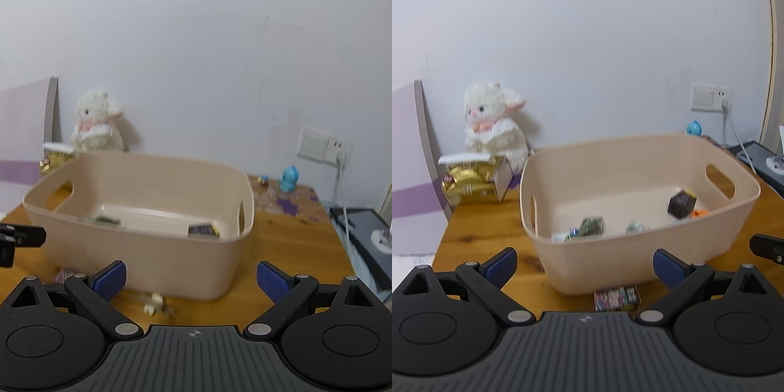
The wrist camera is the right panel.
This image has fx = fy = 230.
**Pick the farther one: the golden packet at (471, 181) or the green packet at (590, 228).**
the golden packet

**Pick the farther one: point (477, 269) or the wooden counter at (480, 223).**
the wooden counter at (480, 223)

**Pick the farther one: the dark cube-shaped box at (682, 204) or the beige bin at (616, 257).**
the dark cube-shaped box

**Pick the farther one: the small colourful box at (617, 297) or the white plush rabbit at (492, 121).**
the white plush rabbit

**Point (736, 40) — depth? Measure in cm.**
48.7 cm

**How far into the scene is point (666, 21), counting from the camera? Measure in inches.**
18.1 in

